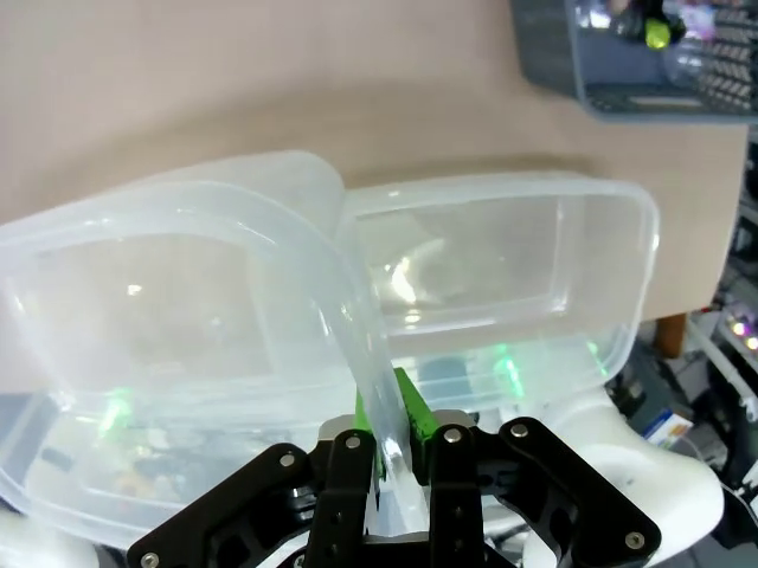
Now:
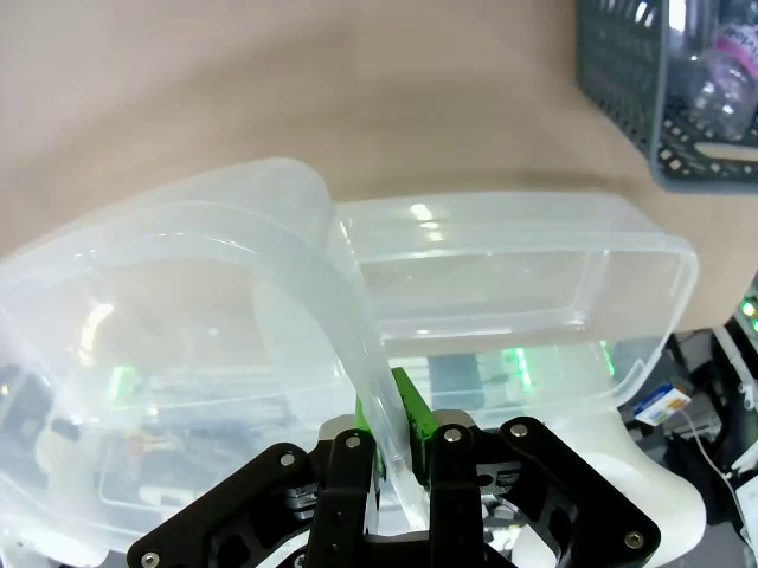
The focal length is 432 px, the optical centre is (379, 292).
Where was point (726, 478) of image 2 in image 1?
[738, 494]
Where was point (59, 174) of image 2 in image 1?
[71, 179]
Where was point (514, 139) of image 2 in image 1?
[473, 126]
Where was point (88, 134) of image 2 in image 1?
[101, 139]
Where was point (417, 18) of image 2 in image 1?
[382, 27]
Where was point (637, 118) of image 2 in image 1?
[568, 74]
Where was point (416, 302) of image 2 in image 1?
[401, 295]
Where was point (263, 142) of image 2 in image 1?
[256, 141]
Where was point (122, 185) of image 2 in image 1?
[129, 187]
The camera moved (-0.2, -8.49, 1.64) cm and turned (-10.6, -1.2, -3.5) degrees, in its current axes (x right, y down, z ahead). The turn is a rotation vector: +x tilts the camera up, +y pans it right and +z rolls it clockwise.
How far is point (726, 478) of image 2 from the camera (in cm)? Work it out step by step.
Match in image 1: (738, 494)
Lens distortion: too large to triangulate
Depth by eye ≈ 119.5 cm
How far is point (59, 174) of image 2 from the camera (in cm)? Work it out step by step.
Match in image 1: (71, 179)
Lens distortion: too large to triangulate
Depth by eye ≈ 30.1 cm
